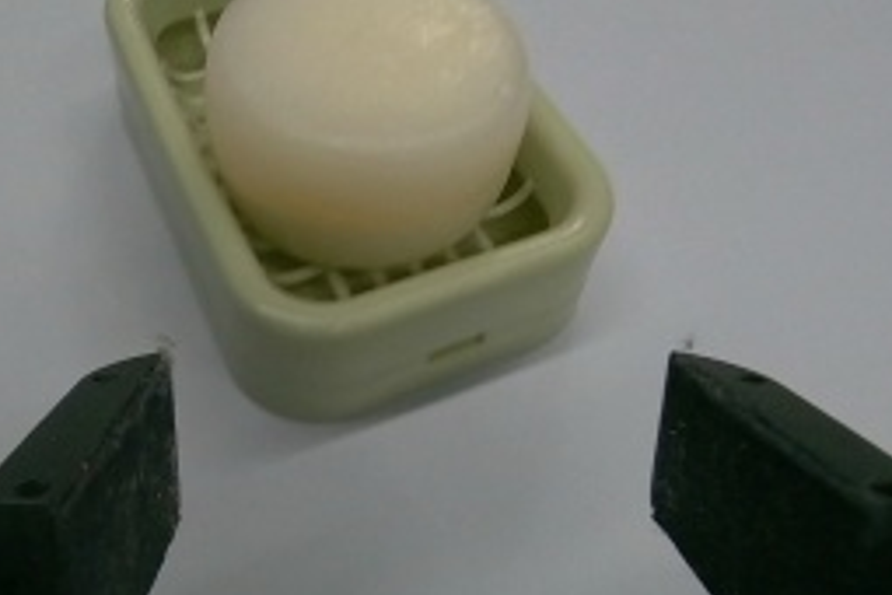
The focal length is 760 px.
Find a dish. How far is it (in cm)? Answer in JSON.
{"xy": [365, 316], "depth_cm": 14.0}
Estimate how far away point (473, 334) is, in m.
0.16
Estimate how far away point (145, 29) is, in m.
0.18
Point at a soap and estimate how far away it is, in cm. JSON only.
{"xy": [365, 106], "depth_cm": 14.2}
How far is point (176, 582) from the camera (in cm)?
14.5
